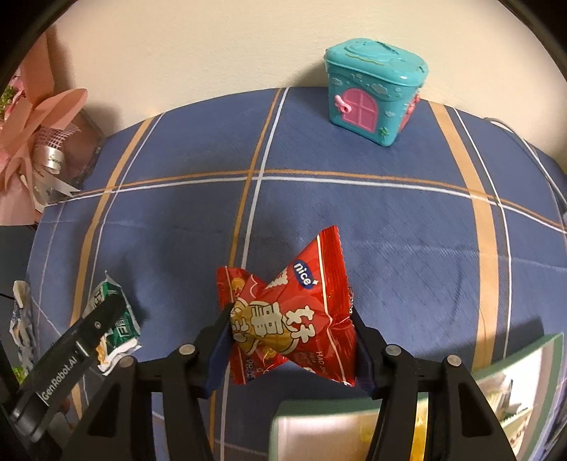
Question: Report the depth value at the surface at (133,348). (in centimeters)
Answer: I'd estimate 13.2 centimeters.

Question: Distance from the surface at (187,99) to the surface at (148,121) in centimeters?
Answer: Estimated: 8.4 centimeters.

Question: Please compare the surface at (326,276) and the surface at (301,372) and say which is nearer to the camera.
Answer: Should be the surface at (326,276).

Question: Please tell me the depth of the surface at (148,121) as seen from the camera. (in centimeters)
Answer: Maybe 25.9 centimeters.

Question: I need to know which is nearer the camera, the surface at (187,99) or the surface at (189,238).
Answer: The closer one is the surface at (189,238).

